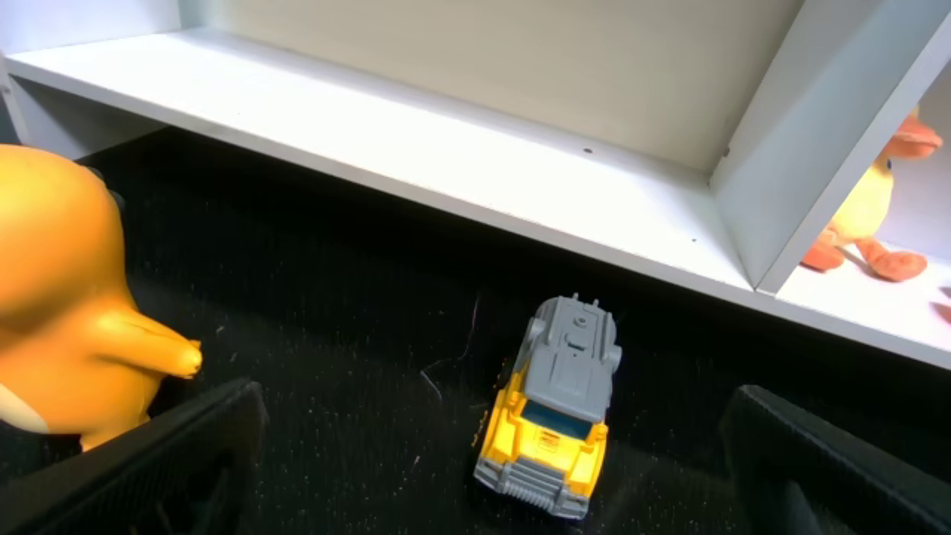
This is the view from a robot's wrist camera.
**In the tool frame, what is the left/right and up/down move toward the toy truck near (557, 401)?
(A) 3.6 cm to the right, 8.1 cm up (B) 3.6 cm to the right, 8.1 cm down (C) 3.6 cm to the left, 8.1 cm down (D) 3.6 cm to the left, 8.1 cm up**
B

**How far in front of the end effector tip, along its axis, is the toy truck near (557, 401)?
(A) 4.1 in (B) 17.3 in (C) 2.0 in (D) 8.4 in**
A

